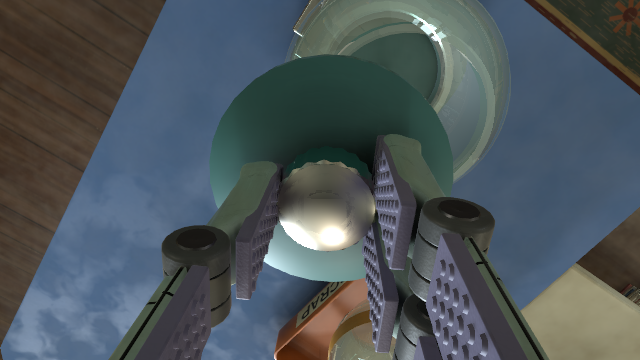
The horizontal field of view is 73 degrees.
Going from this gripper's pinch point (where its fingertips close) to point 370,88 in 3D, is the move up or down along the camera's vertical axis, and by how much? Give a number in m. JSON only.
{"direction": "up", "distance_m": 0.041}

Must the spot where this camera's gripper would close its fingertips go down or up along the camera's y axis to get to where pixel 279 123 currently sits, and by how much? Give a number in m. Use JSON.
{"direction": "up", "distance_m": 0.030}

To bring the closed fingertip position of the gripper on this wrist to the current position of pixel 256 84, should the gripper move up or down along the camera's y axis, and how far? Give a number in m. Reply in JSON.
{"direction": "up", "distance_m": 0.043}

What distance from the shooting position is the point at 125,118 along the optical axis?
430 millimetres

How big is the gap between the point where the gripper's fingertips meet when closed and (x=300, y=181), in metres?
0.013

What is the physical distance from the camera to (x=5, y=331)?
1.724 metres

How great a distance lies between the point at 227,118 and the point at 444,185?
0.079 meters

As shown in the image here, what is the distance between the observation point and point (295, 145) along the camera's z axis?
145 millimetres

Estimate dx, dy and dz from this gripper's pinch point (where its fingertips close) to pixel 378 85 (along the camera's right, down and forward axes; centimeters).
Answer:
(1.8, -4.2, 0.9)

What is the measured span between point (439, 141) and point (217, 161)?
7.8 centimetres

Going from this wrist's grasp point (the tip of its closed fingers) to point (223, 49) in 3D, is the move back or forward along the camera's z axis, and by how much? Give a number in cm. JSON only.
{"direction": "forward", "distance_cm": 26.8}

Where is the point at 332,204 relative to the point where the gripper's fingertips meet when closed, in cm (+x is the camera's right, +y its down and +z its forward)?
(0.3, -0.4, 0.1)

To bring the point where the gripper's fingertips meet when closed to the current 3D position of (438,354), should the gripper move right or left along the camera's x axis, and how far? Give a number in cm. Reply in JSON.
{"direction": "right", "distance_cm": 2.3}

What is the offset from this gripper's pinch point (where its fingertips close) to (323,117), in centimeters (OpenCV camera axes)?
(0.0, -3.2, 1.1)

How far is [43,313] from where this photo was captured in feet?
1.776

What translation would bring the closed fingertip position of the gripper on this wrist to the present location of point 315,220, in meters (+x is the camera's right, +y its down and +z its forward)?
(-0.003, 0.001, 0.004)

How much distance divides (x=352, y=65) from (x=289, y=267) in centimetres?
8.1

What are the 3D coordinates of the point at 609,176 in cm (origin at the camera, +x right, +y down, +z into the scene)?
(28.5, -0.3, 42.6)

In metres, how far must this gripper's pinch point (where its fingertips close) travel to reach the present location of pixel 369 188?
0.017

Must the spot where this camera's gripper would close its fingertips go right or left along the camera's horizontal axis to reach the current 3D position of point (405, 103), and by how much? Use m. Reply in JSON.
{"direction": "right", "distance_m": 0.027}
